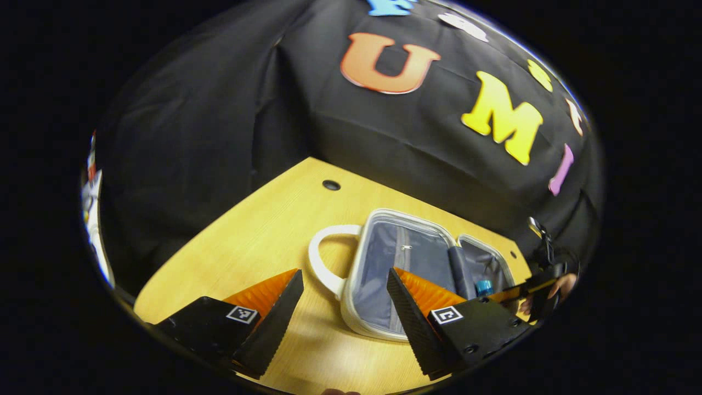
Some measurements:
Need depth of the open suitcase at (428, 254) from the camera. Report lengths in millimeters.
Approximately 298mm.

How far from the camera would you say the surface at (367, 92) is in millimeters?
Approximately 445mm.

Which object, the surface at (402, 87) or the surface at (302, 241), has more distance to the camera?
The surface at (402, 87).

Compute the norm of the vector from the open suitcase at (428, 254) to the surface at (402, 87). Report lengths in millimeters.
Approximately 525mm.

